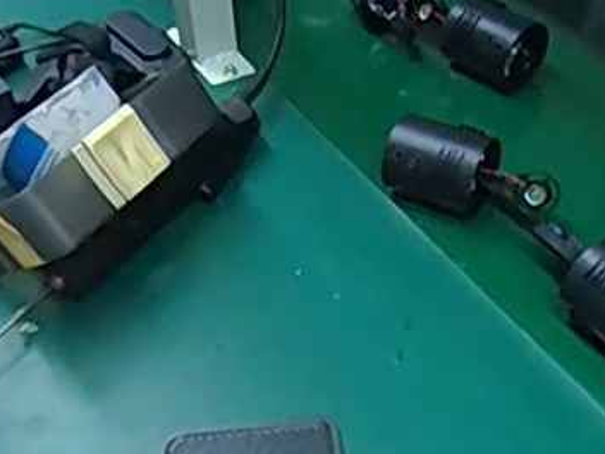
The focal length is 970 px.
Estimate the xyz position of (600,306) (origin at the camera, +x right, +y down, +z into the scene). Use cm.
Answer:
(17.3, 4.6, 56.4)

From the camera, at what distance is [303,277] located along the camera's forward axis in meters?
0.63

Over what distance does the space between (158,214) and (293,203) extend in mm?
96

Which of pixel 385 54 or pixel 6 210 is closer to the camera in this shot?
pixel 6 210

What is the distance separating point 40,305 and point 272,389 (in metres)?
0.16

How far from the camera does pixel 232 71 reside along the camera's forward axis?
81.3 centimetres

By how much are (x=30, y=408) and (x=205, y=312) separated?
121 mm

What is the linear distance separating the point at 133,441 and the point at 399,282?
0.20 metres

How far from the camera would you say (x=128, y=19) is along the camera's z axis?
86.7 centimetres

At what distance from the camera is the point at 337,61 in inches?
34.47

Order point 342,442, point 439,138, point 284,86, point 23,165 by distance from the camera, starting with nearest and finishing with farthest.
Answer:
point 342,442, point 23,165, point 439,138, point 284,86

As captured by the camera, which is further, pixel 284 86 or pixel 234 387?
pixel 284 86

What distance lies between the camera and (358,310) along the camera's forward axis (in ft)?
2.00

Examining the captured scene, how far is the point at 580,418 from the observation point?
21.28 inches

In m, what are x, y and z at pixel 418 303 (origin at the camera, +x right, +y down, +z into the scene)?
(0.073, 0.049, 0.614)

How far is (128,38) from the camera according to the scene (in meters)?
0.84

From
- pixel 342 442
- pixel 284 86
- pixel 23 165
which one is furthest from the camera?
pixel 284 86

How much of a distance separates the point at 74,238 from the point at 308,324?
152 millimetres

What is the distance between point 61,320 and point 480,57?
39.0 centimetres

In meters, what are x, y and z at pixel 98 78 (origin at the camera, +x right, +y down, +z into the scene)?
(-0.132, -0.096, 0.629)

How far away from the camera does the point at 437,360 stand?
580 millimetres

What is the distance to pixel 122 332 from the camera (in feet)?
1.97
